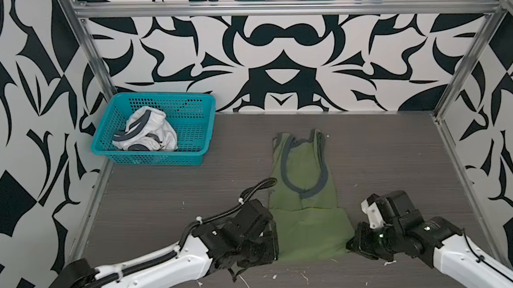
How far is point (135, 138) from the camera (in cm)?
99.6
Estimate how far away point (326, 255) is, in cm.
82.5
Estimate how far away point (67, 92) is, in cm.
96.4
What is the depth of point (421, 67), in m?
1.140
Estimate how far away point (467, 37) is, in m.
1.027
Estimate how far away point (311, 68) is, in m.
1.151
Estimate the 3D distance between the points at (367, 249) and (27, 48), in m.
0.901
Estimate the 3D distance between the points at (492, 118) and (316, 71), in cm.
55.2
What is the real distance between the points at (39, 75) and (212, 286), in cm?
68.8
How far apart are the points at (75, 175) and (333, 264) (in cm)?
79.6
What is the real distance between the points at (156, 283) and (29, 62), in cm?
65.4
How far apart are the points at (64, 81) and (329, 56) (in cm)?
80.7
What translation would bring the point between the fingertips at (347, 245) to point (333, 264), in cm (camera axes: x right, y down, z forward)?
-2.3, 6.7, 5.7
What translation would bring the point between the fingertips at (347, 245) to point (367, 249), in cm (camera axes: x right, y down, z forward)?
1.8, -2.3, -10.3
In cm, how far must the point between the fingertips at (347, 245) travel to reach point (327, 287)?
12.3
